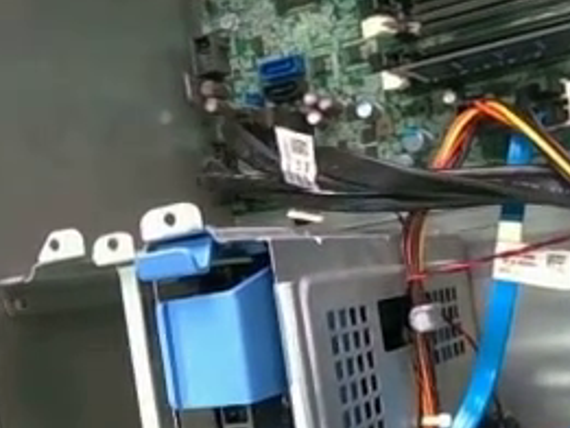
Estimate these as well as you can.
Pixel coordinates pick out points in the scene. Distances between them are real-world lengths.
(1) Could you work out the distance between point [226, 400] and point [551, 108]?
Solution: Around 15.4 cm
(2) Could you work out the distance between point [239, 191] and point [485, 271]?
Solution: Around 9.8 cm
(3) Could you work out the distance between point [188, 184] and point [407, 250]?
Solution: Around 11.1 cm
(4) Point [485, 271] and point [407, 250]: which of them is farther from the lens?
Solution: Point [485, 271]
